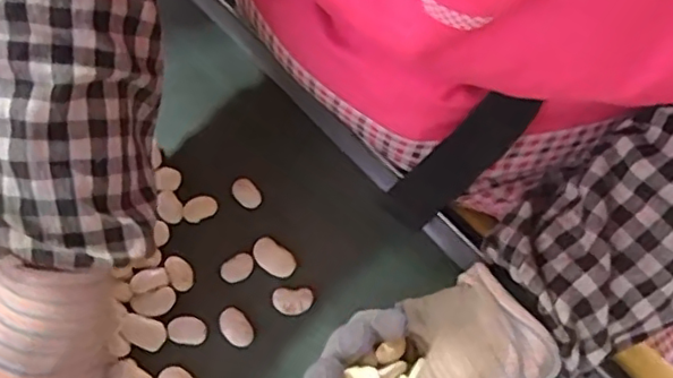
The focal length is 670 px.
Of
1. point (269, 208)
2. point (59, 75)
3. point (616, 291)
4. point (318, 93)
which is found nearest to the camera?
point (59, 75)

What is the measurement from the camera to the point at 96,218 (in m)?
0.331

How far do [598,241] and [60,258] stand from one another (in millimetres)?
271

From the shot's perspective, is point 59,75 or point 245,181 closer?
point 59,75

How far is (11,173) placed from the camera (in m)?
0.318

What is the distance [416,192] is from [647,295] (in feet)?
0.457

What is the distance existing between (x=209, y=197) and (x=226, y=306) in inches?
2.97

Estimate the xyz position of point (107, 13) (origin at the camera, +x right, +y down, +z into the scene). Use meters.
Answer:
(-0.109, -0.084, 0.319)

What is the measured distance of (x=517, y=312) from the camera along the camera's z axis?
361 millimetres

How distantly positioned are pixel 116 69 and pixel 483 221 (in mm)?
243

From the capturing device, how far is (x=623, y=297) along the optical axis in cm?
35.4

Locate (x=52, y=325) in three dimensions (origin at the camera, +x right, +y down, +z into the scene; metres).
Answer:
(-0.141, 0.068, 0.332)

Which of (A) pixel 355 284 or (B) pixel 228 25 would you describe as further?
(B) pixel 228 25

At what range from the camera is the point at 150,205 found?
36.5 cm

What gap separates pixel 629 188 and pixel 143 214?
0.260 m

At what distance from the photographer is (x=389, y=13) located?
249mm

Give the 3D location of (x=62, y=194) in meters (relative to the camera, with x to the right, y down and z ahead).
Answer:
(-0.131, 0.002, 0.321)

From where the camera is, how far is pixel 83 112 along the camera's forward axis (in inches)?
12.77

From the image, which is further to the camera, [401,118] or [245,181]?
[245,181]

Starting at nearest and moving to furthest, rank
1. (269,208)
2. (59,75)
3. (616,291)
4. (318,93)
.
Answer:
1. (59,75)
2. (616,291)
3. (318,93)
4. (269,208)

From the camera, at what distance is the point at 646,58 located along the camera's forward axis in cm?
24.5

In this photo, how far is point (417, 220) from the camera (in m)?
0.431

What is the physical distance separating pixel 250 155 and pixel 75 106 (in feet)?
0.530
